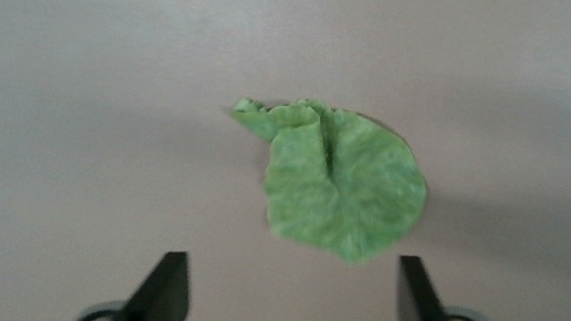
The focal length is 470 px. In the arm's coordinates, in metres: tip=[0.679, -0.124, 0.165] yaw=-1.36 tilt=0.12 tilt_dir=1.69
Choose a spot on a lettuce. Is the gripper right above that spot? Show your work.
Lettuce: pixel (342, 190)
Spot straight below the gripper: (337, 180)
Offset right in the picture ≈ 0.004 m
Offset up in the picture ≈ -0.007 m
Picture right, in the arm's axes = (cos(yaw), sin(yaw)) = (cos(-1.36), sin(-1.36)) = (0.209, -0.978)
Picture up, in the arm's axes = (-sin(yaw), cos(yaw)) = (0.978, 0.209)
Move = offset right * picture right + offset up * picture up = 0.004 * (0.209, -0.978) + (-0.007) * (0.978, 0.209) = (-0.006, -0.005) m
New position = tip + move = (0.679, -0.124) + (-0.006, -0.005) = (0.673, -0.129) m
Length of the move = sqrt((-0.006)^2 + (-0.005)^2) = 0.008 m
Lined up (within 0.02 m)? 0.008 < 0.02, so yes
